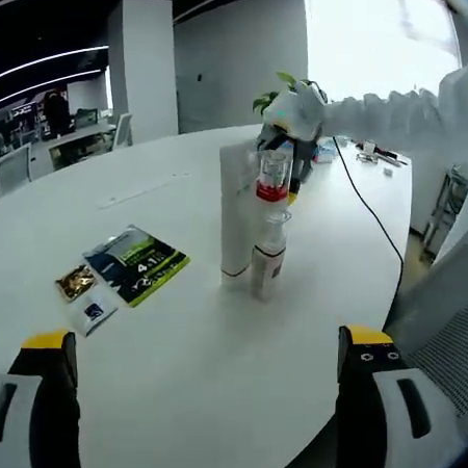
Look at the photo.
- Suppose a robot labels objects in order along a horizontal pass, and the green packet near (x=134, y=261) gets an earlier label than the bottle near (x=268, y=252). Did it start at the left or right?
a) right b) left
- b) left
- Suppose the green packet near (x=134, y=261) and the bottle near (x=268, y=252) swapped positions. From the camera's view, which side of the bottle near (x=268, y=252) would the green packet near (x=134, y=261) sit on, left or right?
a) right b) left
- a) right
